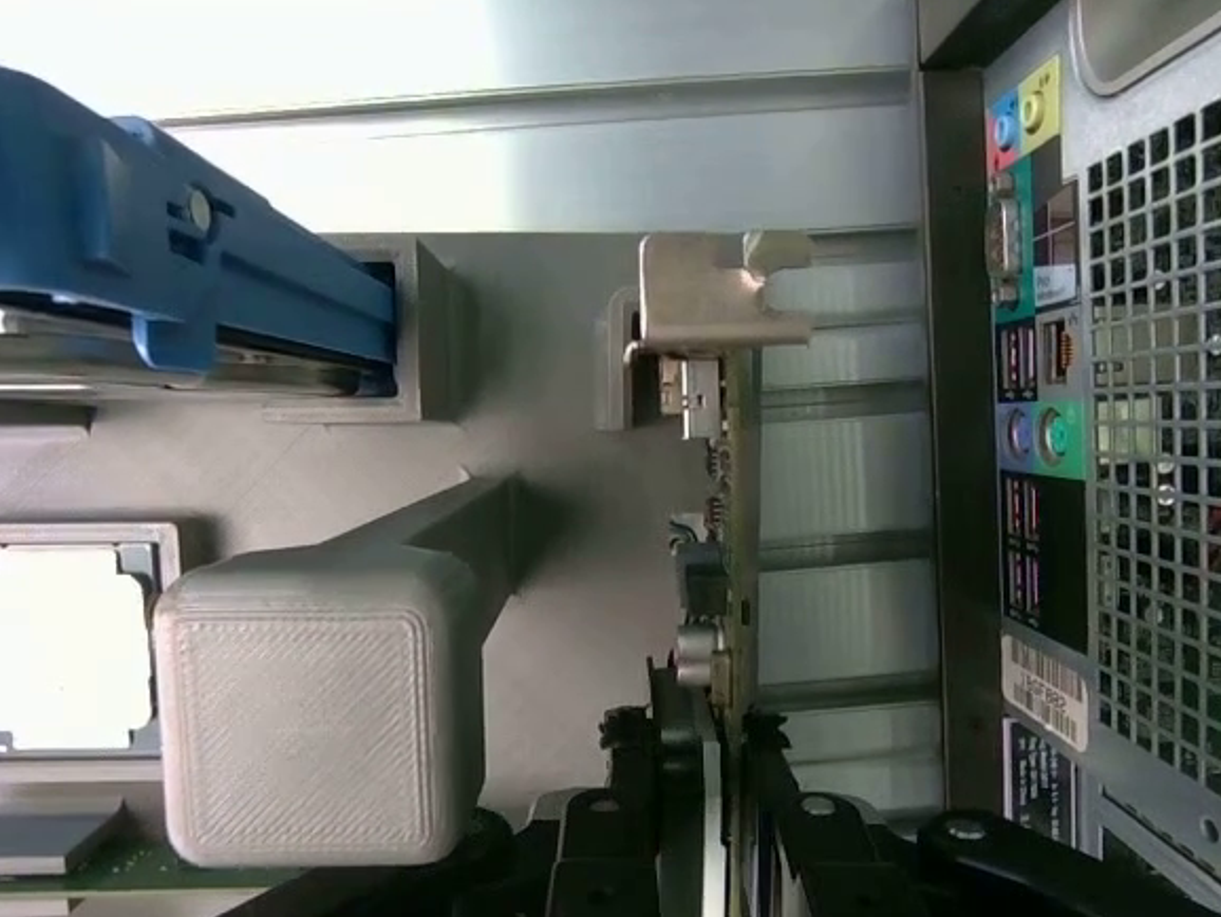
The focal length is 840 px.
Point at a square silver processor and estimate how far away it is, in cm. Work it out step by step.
Position in the image: (15, 565)
Edges: (71, 525), (71, 757)
Apparent size = 757 - 525 = 232 px
Actual size: about 5.8 cm
Depth = focal length * actual size / apparent size = 840 * 5.8 / 232 = 21.0 cm
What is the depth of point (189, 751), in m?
0.077
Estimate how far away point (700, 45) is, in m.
0.208
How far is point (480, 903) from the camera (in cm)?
9.7
